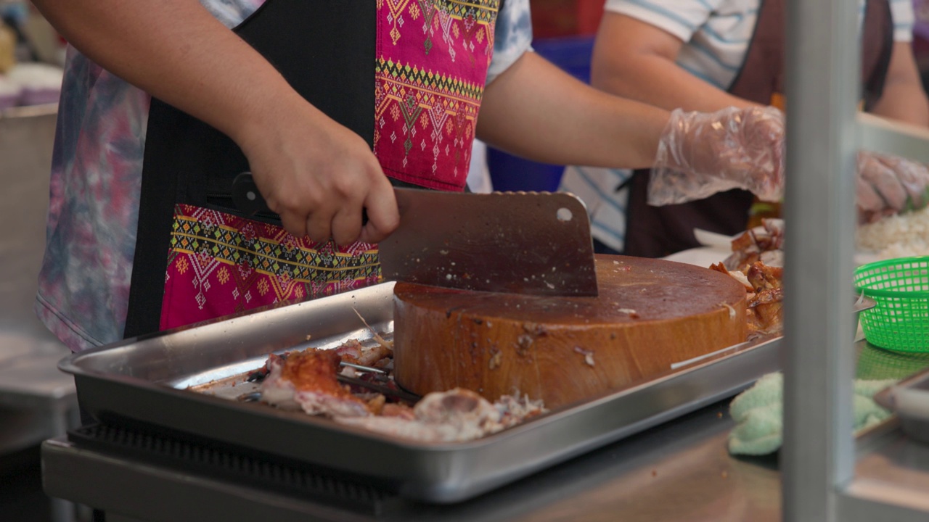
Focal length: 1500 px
- range to the meat cleaver seen at 480,238 (feet): 4.1
- range to the point at 391,255 (feet): 4.3
- range to the point at 130,241 (feet): 4.8
- range to the point at 213,86 (feet): 4.2
- range to the point at 809,329 (feet): 2.9
- point-to-point distance the meat cleaver seen at 480,238–the point at 391,255 (feet): 0.3
- Distance (the point at 809,329, the point at 213,86) (feet): 2.0
